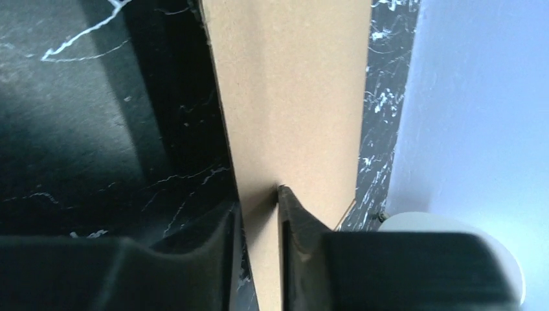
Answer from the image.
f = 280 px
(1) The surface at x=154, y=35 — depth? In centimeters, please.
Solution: 10.5 cm, roughly.
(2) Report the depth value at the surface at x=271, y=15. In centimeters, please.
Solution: Roughly 12.1 cm.
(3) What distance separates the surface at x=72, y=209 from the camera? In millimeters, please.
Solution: 96 mm from the camera.
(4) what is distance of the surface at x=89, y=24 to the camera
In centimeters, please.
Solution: Looks like 8.7 cm.
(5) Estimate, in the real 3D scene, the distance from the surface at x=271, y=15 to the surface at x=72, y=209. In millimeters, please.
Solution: My estimate is 108 mm.
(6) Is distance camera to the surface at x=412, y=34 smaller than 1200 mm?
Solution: yep
